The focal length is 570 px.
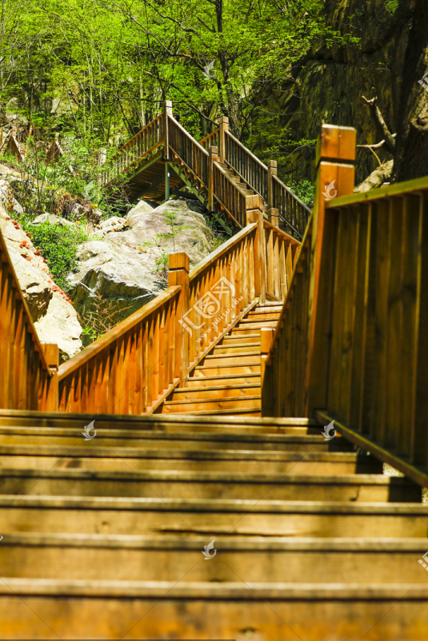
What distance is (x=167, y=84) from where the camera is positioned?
1986 cm

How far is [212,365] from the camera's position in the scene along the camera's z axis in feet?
24.1

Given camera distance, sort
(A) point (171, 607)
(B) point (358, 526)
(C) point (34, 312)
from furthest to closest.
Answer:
(C) point (34, 312)
(B) point (358, 526)
(A) point (171, 607)

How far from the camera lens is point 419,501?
2029 millimetres

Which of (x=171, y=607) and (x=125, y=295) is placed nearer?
(x=171, y=607)

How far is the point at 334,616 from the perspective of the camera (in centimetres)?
130

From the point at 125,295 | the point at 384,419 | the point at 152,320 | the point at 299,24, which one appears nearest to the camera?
the point at 384,419

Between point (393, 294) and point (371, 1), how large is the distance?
17204mm

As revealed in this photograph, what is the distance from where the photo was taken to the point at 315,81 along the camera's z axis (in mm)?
18744

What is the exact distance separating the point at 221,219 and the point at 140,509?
13814 millimetres

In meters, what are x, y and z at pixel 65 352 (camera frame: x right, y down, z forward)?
(-2.24, 0.47, 8.57)

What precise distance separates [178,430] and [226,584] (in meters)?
1.54

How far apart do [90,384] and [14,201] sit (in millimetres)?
10600

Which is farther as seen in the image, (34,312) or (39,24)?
(39,24)

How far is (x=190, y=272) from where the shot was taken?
673 cm

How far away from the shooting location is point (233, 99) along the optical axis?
1731cm

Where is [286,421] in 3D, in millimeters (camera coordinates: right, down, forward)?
(375, 520, 2949)

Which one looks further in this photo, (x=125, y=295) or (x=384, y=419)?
(x=125, y=295)

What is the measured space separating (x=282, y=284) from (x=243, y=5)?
1318 cm

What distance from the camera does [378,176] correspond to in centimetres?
1263

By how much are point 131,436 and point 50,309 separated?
7.10m

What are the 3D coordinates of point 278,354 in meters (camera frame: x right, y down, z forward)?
(0.54, 0.29, 4.83)

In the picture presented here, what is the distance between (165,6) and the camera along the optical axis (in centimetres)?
1902
